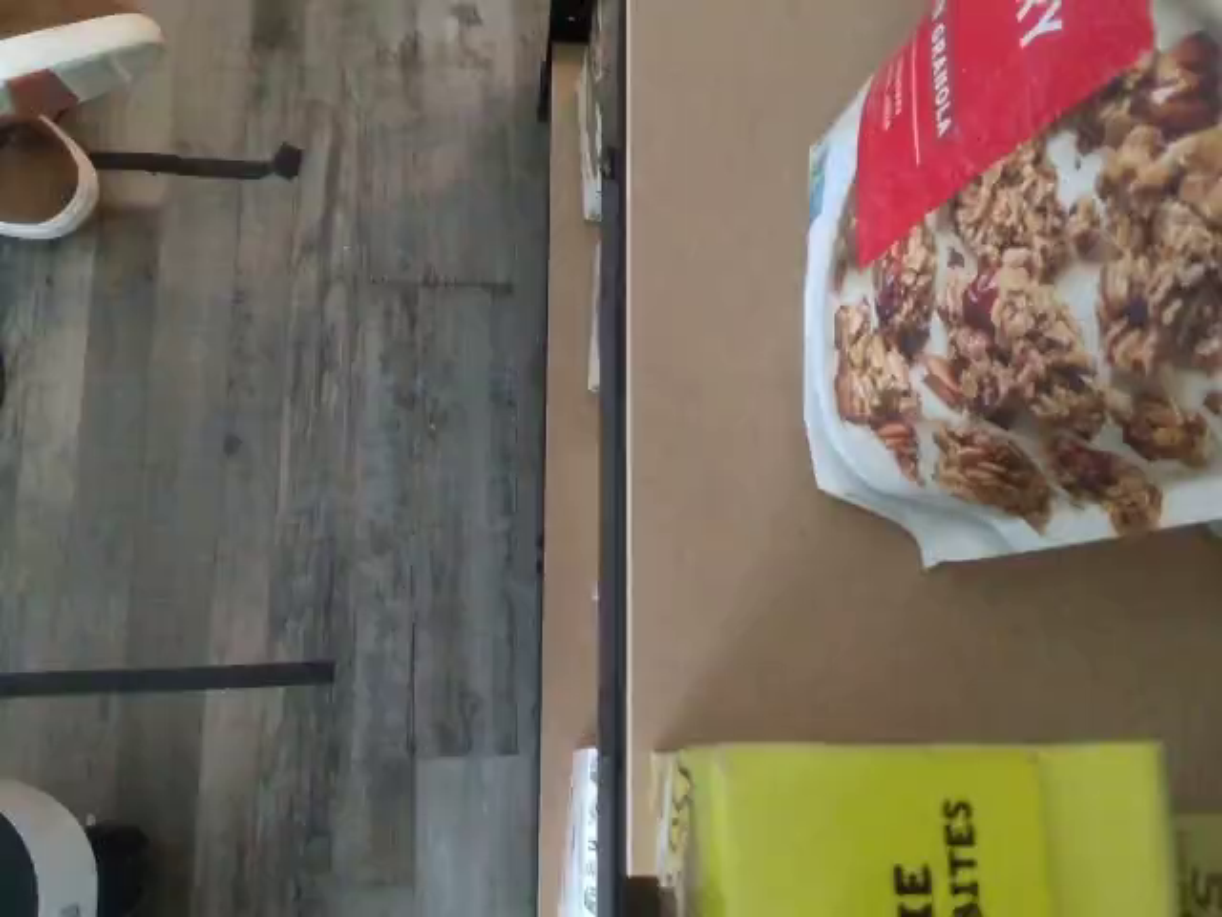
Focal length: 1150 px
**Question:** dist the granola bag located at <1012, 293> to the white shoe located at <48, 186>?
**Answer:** 100.6 centimeters

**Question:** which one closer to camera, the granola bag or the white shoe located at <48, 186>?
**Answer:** the granola bag

